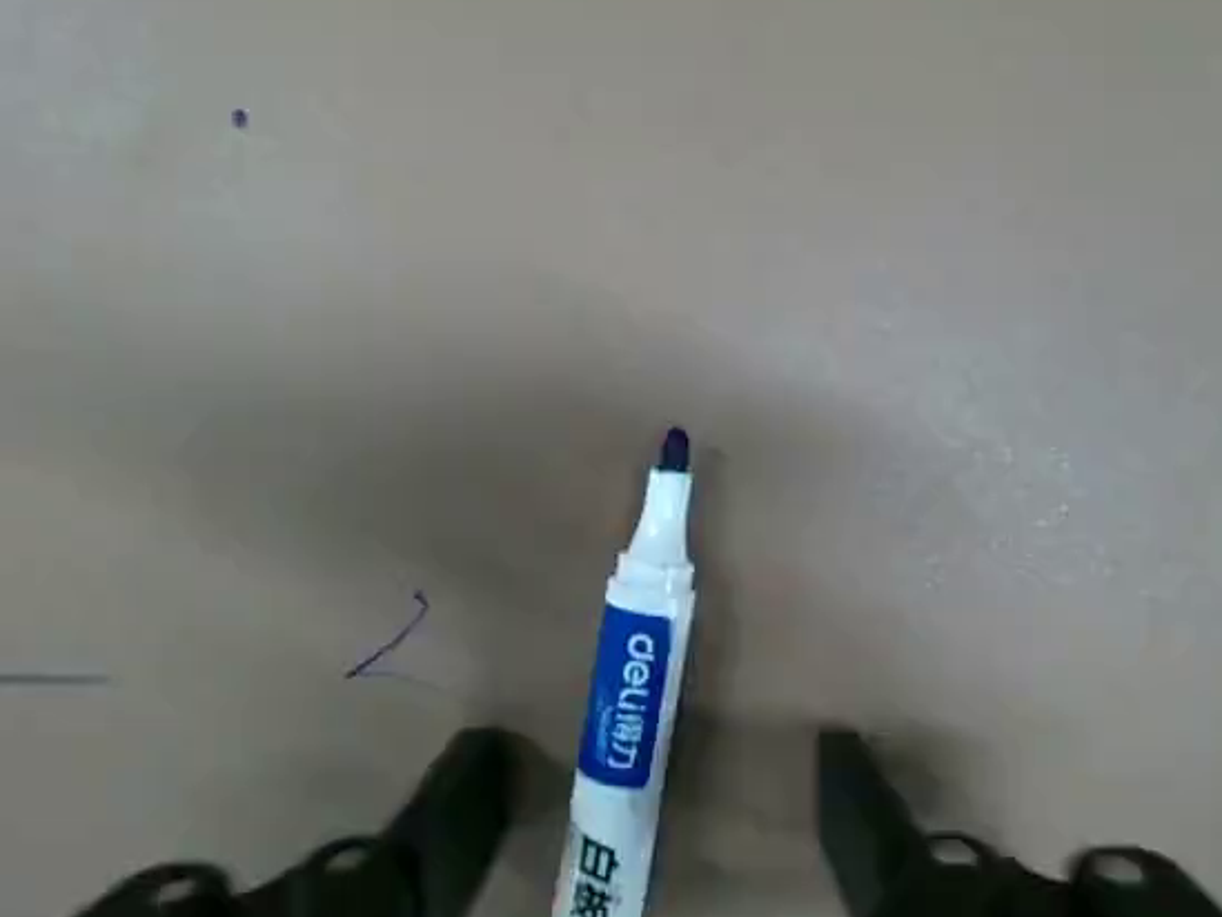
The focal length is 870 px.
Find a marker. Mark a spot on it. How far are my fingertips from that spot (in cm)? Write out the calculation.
Where the fingertips would meet: at (668, 753), depth ≈ 15.6 cm
Marker: at (628, 693), depth ≈ 13.9 cm
Forward = object depth − fingertip depth = 13.9 − 15.6 = -1.7 cm
Right of the fingertips ≈ -0.5 cm
Down from the fingertips ≈ -1.6 cm
Straight-line distance = √(forward² + right² + down²) = √((-1.7)² + (-0.5)² + (-1.6)²) = 2.4 cm
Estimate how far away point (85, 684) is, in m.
0.155
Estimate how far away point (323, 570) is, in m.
0.154
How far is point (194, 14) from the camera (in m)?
0.156
